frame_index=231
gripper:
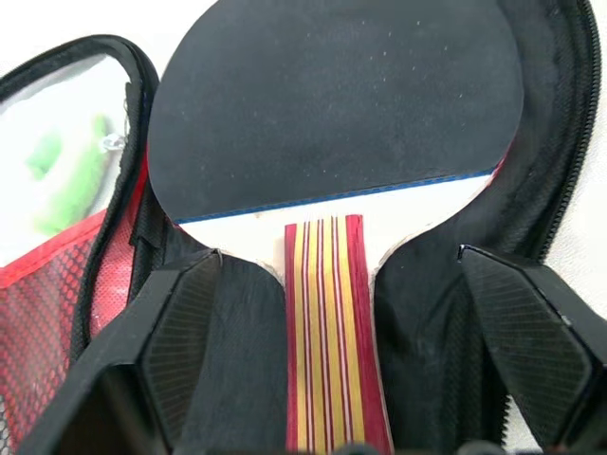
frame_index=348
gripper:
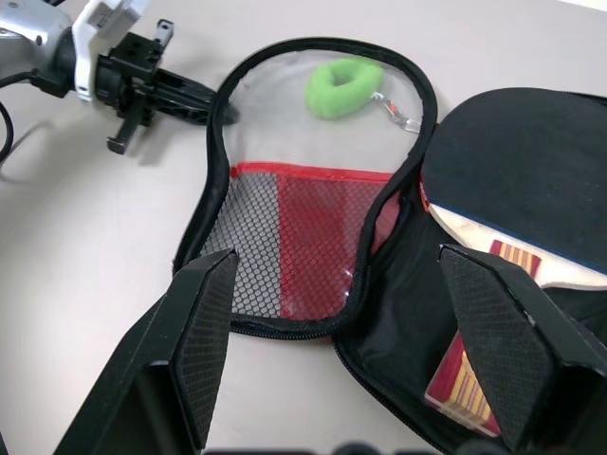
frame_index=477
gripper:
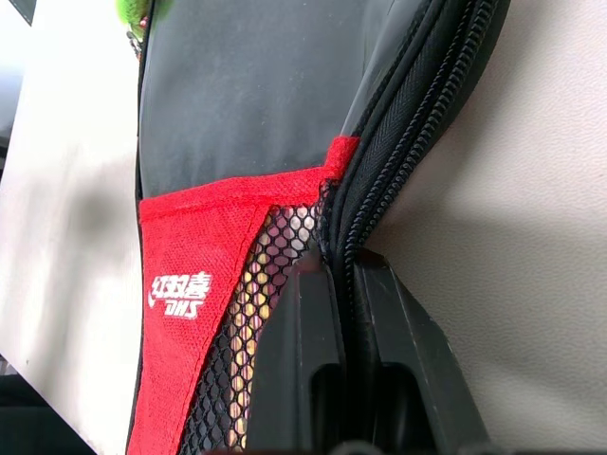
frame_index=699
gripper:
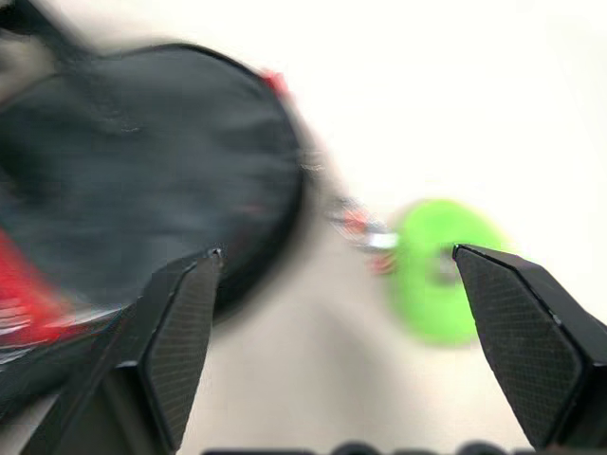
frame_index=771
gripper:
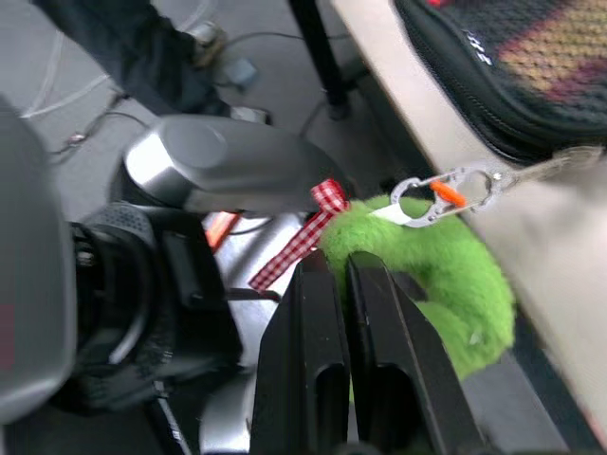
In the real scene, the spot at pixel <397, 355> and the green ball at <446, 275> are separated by 5 cm, point to point.
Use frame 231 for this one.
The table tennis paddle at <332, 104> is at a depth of 15 cm.
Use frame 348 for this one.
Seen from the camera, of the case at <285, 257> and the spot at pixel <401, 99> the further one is the spot at pixel <401, 99>.
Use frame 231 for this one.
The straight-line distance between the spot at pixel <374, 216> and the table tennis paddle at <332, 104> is 5 cm.
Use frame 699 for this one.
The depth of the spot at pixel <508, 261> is 8 cm.
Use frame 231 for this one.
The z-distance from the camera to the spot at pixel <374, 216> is 12 cm.
